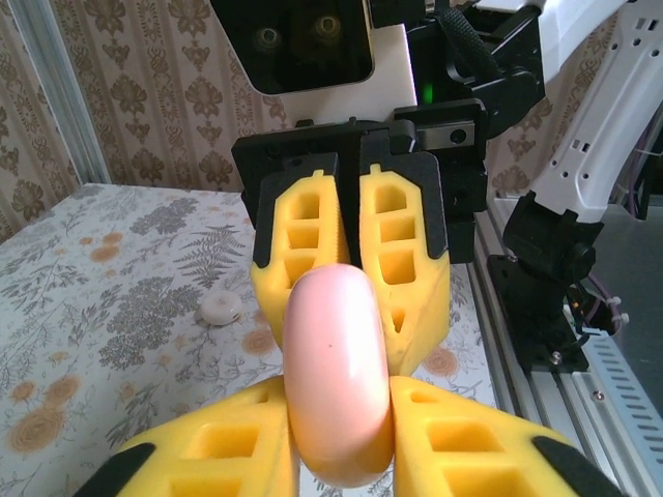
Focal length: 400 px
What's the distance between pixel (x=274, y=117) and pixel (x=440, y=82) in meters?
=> 0.531 metres
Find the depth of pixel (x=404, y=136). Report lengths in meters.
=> 0.138 metres
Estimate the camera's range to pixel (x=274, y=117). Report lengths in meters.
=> 0.716 metres
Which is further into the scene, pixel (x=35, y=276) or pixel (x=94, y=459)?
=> pixel (x=35, y=276)
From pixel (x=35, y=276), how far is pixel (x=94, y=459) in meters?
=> 0.320 metres
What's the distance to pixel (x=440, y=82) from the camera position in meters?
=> 0.232 metres
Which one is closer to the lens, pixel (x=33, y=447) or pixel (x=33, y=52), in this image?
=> pixel (x=33, y=447)
